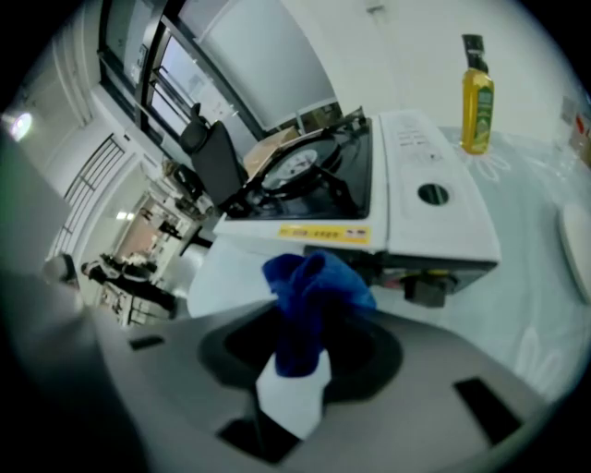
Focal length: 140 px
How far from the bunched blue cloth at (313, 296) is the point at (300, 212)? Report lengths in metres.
0.074 m

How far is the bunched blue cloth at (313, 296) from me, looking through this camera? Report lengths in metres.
0.083 m

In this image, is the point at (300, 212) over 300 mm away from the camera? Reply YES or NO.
NO

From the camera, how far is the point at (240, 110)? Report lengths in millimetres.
1074 mm

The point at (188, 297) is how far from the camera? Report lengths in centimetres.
29.6 cm

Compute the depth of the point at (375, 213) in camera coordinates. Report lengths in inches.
3.5 in

